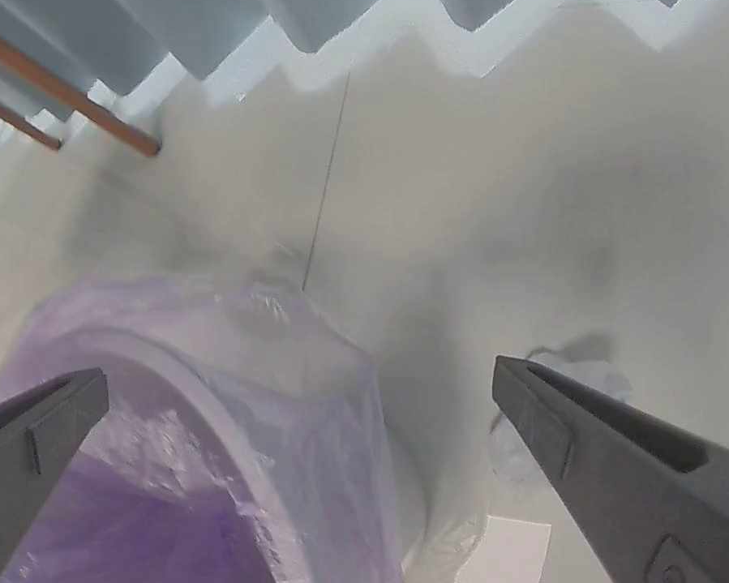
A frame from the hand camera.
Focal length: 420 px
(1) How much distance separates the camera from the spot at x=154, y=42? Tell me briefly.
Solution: In camera coordinates, the spot at x=154, y=42 has a depth of 462 mm.
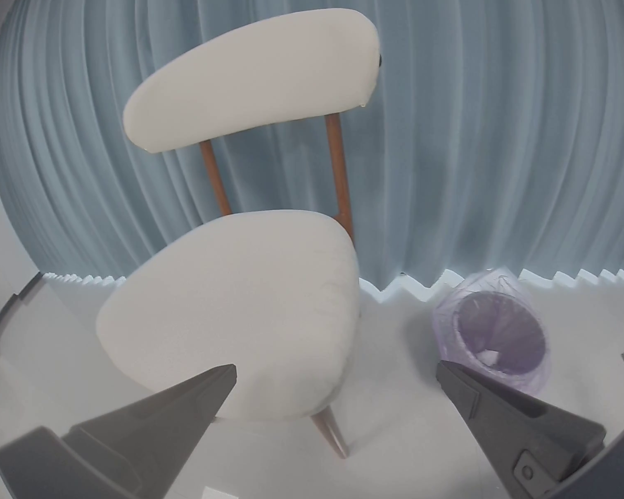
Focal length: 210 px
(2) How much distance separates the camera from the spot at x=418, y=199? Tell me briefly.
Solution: In camera coordinates, the spot at x=418, y=199 has a depth of 598 mm.
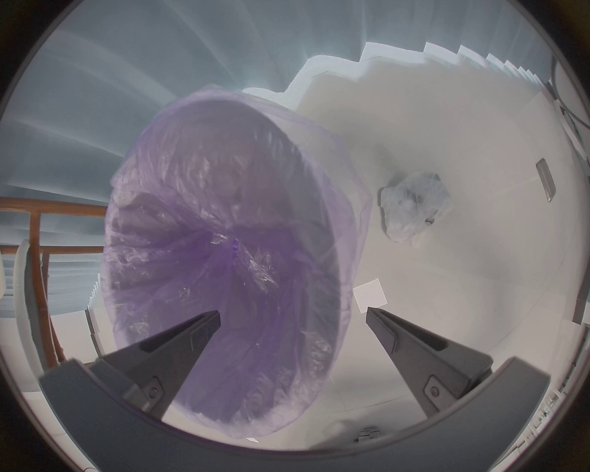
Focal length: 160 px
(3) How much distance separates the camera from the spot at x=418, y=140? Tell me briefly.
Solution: In camera coordinates, the spot at x=418, y=140 has a depth of 243 mm.
